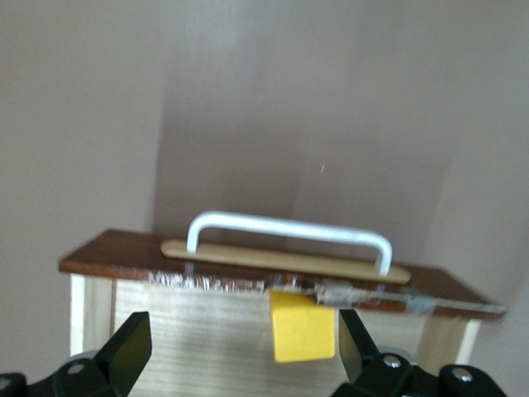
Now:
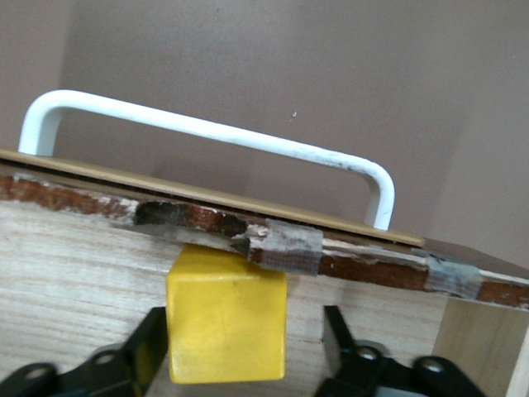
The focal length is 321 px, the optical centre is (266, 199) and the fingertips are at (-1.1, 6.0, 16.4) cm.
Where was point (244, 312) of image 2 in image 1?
[312, 326]
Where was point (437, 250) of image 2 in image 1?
[417, 283]
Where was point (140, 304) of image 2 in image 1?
[250, 320]
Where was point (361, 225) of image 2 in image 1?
[372, 271]
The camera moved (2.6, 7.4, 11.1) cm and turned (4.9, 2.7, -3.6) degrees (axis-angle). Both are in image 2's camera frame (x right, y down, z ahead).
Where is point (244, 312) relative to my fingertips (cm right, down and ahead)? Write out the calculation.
Same point in image 1: (312, 326)
Lens distortion: small
With the camera's turn undone = (312, 326) rotated by (-4.9, -2.7, 3.6) degrees = (289, 360)
Disparity in y = 360 - 312 = 48 px
Pixels from centre = 360 - 199 = 161 px
Depth = (focal length * move down - pixels from centre * move ahead) / disparity = (321 * 7.4 - 161 * 11.1) / 48 = (2375.4 - 1787.1) / 48 = 588.3 / 48 = 12.3 cm
Right of the camera = (x - centre x) * depth / focal length = (244 - 266) * 12.3 / 321 = -0.8 cm
Down from the camera = (y - centre y) * depth / focal length = (312 - 199) * 12.3 / 321 = 4.3 cm
From the fingertips = (right, down, depth) - fingertips = (-0.8, 4.3, 12.3) - (-1.1, 6.0, 16.4) = (0.3, -1.7, -4.1) cm
Between the fingers? no
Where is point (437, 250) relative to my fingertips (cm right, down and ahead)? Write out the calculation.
Same point in image 1: (417, 283)
Lens distortion: small
With the camera's turn undone = (417, 283) rotated by (-4.9, -2.7, 3.6) degrees = (396, 320)
Disparity in y = 320 - 250 = 70 px
Pixels from centre = 320 - 199 = 121 px
Depth = (focal length * move down - pixels from centre * move ahead) / disparity = (321 * 7.4 - 121 * 11.1) / 70 = (2375.4 - 1343.1) / 70 = 1032.3 / 70 = 14.7 cm
Right of the camera = (x - centre x) * depth / focal length = (437 - 266) * 14.7 / 321 = 7.8 cm
Down from the camera = (y - centre y) * depth / focal length = (250 - 199) * 14.7 / 321 = 2.3 cm
From the fingertips = (right, down, depth) - fingertips = (7.8, 2.3, 14.7) - (-1.1, 6.0, 16.4) = (8.9, -3.7, -1.7) cm
Between the fingers? no
